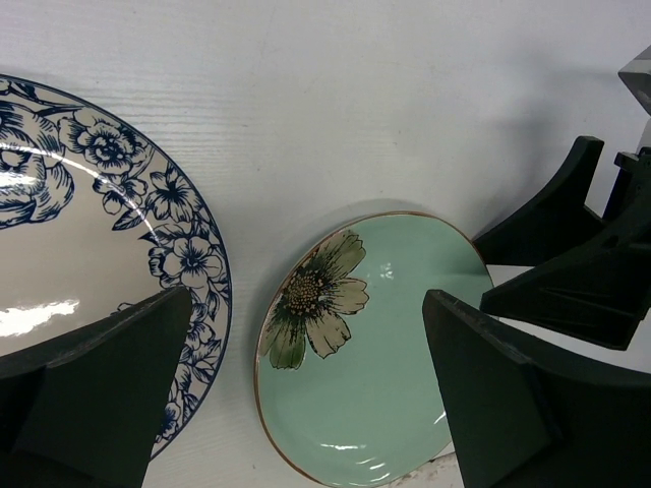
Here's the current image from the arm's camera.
To centre the white plate @ column 92, row 234, which direction would be counterproductive to pan, right or left?
right

If someone accidentally deleted half the image and the part of the white plate @ column 92, row 234 vanished, which half went, right or left?
left

